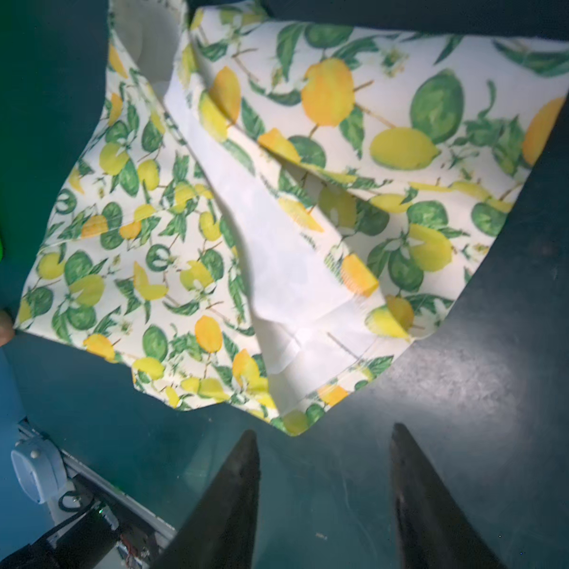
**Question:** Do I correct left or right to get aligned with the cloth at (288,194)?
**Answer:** Left

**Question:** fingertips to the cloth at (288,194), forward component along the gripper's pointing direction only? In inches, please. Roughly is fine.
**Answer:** 4 in

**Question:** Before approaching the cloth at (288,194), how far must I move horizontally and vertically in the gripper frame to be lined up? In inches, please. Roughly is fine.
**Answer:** Left 1 in, up 2 in

